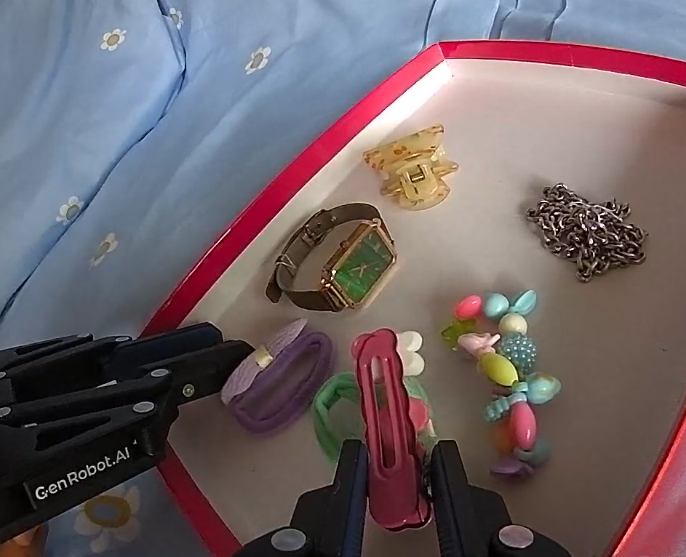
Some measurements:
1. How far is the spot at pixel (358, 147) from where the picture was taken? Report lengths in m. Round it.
0.26 metres
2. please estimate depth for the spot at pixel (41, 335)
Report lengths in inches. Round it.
16 inches
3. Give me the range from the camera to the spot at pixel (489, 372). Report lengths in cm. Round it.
12 centimetres
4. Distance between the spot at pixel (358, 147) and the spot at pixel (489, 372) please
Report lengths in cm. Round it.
17 centimetres
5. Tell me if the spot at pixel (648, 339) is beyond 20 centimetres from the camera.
nope
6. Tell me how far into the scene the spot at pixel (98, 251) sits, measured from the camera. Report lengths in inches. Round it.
17 inches
